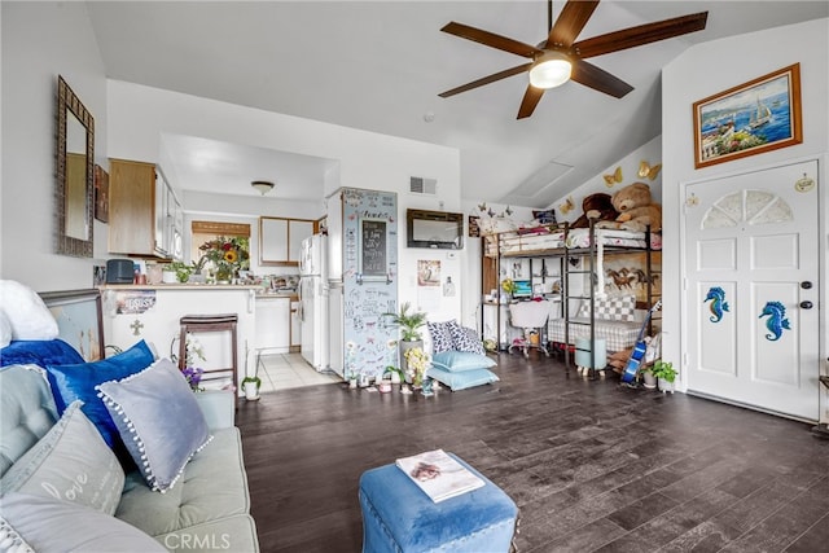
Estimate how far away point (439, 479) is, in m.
1.402
